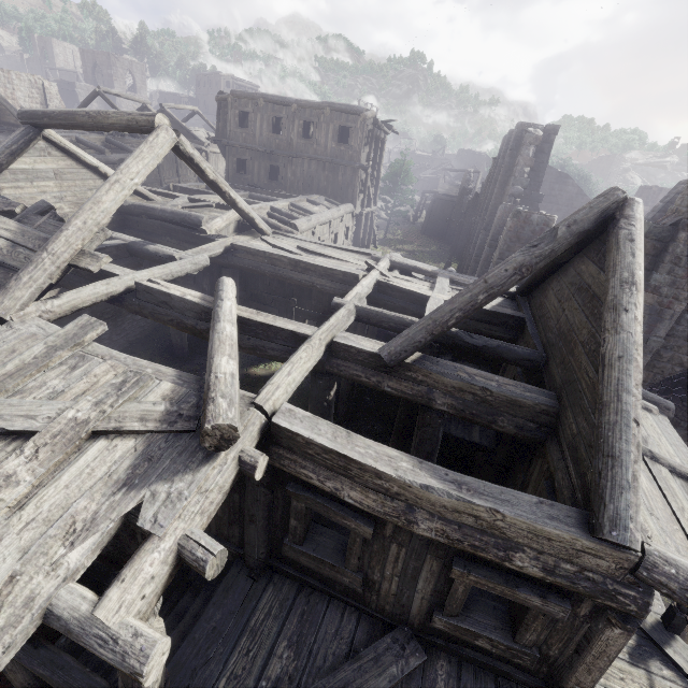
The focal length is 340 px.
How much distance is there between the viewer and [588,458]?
14.5ft

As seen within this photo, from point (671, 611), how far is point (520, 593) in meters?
4.10

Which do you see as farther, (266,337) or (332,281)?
(332,281)

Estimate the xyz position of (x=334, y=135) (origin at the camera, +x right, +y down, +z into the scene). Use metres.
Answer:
(-0.56, -12.80, 21.17)

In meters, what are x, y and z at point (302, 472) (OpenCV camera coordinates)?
(-0.55, 1.72, 4.60)

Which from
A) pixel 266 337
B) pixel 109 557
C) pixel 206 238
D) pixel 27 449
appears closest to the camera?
pixel 27 449

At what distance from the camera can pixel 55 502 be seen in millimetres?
3518

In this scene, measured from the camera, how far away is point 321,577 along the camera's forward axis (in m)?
5.57

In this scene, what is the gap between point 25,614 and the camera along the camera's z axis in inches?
112

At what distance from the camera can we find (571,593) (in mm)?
4035

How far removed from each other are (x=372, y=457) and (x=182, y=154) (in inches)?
327

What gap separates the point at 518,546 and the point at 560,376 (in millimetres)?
3302

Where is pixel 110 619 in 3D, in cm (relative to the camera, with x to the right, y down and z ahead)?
(-196, 231, 288)

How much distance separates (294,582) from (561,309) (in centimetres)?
724

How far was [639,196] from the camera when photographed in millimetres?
40531

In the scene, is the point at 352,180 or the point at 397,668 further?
the point at 352,180

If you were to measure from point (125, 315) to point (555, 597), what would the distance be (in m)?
15.5

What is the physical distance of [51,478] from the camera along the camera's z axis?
3.70m

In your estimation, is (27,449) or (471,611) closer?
(27,449)

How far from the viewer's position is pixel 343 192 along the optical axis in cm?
2241

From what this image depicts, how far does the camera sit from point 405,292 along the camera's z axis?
32.2ft

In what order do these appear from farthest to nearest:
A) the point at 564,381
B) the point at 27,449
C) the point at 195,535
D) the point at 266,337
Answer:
the point at 266,337 → the point at 564,381 → the point at 27,449 → the point at 195,535

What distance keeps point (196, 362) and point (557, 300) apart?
42.5 feet
